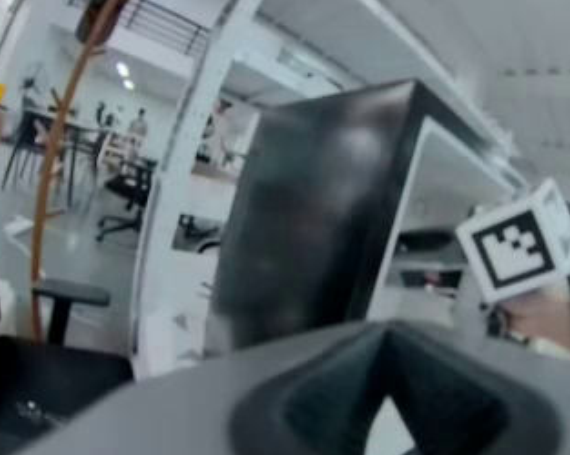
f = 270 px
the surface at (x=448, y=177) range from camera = 33.9 cm
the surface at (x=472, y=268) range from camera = 17.6 cm
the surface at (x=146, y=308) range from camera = 71.7 cm
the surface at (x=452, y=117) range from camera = 19.0 cm
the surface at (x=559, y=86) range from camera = 148.0 cm
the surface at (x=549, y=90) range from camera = 162.0 cm
